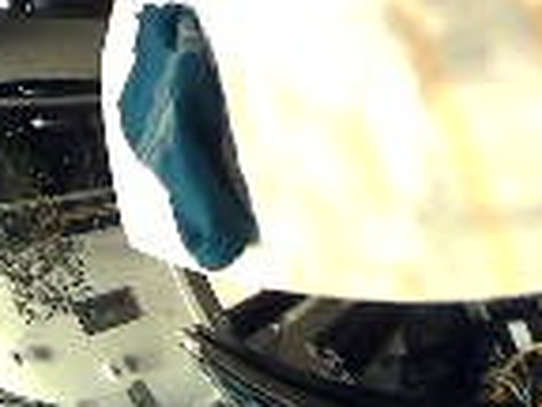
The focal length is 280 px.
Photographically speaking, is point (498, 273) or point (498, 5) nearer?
point (498, 5)

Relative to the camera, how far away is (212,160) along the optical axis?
29.4 cm

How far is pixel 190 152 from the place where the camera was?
0.282 meters

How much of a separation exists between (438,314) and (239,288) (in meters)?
0.847

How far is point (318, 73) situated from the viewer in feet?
0.629

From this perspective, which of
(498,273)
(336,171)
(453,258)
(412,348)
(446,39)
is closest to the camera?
(446,39)

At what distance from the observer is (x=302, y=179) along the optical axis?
23.7cm

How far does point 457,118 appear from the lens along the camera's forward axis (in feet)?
0.399

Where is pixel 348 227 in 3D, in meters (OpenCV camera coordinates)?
(0.055, 0.019, 0.213)

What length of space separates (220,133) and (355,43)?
18.5 centimetres

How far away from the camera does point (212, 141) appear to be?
0.299 meters

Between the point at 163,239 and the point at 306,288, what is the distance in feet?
1.545

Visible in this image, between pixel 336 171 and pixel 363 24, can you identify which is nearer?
pixel 363 24

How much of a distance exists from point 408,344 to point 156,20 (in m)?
0.724

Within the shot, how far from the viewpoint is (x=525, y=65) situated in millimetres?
83

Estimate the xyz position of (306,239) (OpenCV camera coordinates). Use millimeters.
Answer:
(29, 31, 258)

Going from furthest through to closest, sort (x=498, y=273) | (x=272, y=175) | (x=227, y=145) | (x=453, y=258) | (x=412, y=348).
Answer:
(x=412, y=348) > (x=227, y=145) > (x=272, y=175) > (x=453, y=258) > (x=498, y=273)

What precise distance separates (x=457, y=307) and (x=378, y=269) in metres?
0.432

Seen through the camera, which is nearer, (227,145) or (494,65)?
(494,65)

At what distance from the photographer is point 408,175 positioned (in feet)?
0.518

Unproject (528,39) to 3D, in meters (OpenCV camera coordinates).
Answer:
(0.114, -0.070, 0.077)

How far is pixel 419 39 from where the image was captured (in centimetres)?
12.3

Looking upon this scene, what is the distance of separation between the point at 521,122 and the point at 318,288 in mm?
221
